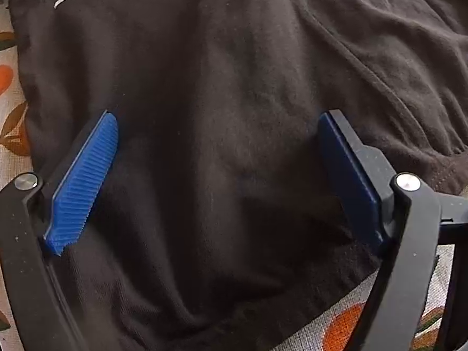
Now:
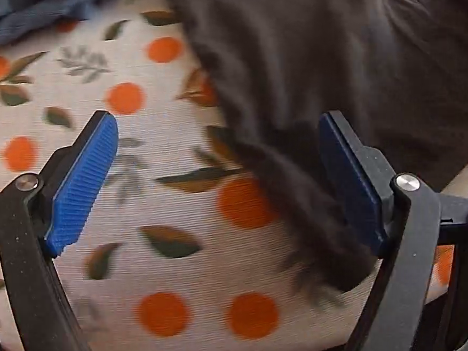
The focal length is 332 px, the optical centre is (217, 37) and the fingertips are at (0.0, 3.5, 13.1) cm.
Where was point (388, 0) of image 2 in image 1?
out of view
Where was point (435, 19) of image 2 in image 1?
[371, 7]
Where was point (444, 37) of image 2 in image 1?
[381, 31]
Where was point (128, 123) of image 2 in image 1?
out of view
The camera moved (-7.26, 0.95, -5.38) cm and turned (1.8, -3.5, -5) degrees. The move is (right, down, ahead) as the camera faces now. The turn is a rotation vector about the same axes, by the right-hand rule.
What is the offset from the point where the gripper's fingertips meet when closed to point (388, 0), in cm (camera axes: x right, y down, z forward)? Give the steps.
Same point in image 1: out of view, so can't triangulate
Estimated depth ≈ 23.0 cm
Right of the camera ≈ 13.1 cm
Down from the camera ≈ -2.8 cm
From the fingertips = (right, down, depth) − fingertips = (13.1, -2.8, 23.0) − (0.0, 3.5, 13.1) = (13.1, -6.3, 9.9) cm
If I closed now, would that point be between the fingertips? no
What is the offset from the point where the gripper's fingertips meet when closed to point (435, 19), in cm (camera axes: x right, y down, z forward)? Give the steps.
Same point in image 1: (371, 7)
Lens distortion: too large to triangulate
Estimated depth ≈ 21.3 cm
Right of the camera ≈ 16.6 cm
Down from the camera ≈ -1.3 cm
From the fingertips = (right, down, depth) − fingertips = (16.6, -1.3, 21.3) − (0.0, 3.5, 13.1) = (16.6, -4.8, 8.2) cm
If I closed now, would that point be between the fingertips? no
